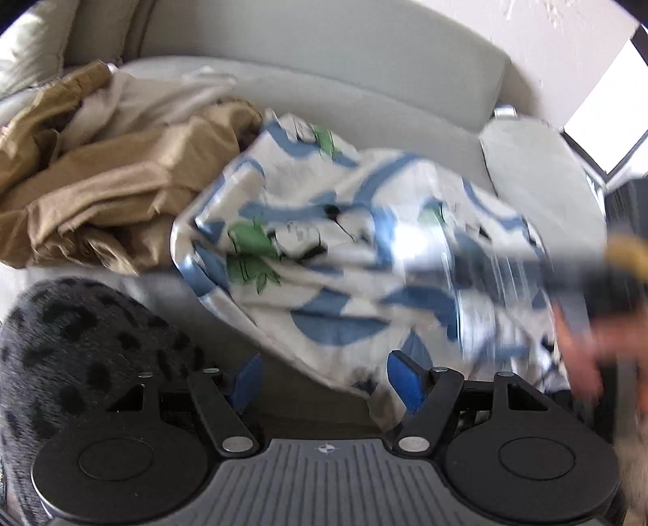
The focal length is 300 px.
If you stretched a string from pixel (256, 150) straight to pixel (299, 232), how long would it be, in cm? 7.9
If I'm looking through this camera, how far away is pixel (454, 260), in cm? 24.1
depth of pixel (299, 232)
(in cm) 22.2
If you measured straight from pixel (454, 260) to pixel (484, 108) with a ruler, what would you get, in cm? 54.4
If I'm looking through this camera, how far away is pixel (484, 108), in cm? 53.5
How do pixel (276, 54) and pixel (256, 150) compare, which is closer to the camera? pixel (256, 150)
